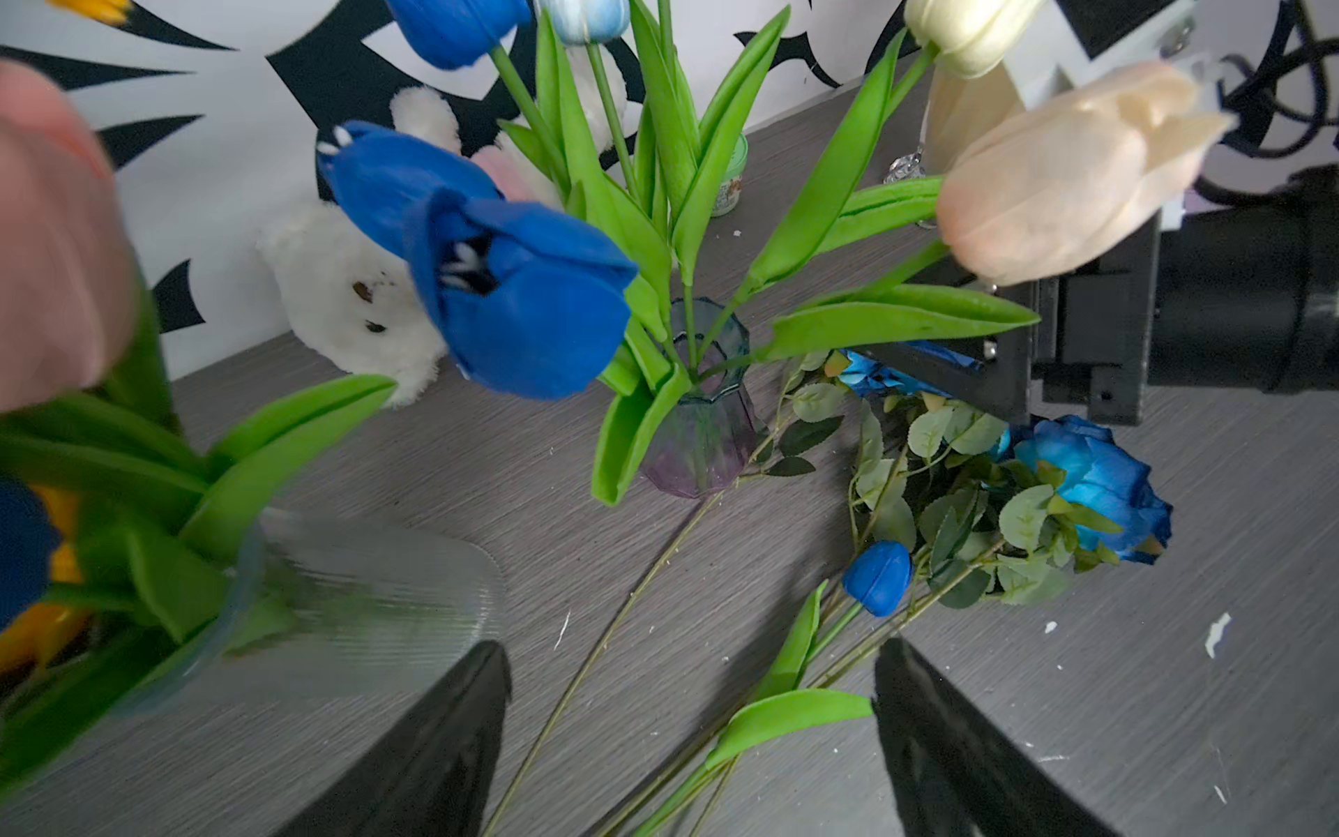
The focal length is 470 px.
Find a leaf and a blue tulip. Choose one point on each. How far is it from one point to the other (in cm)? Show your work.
Leaf: pixel (788, 713), depth ≈ 27.0 cm
Blue tulip: pixel (876, 582), depth ≈ 28.7 cm
Offset in the image plane ≈ 8.7 cm
Depth offset = 28.7 - 27.0 = 1.7 cm
Total distance = √(offset in the image plane² + depth offset²) = √(8.7² + 1.7²) = 8.9 cm
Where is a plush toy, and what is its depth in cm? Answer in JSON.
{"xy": [346, 286], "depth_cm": 31.3}
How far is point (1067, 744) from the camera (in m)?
0.29
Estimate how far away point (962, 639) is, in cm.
31.9
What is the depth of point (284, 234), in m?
0.34
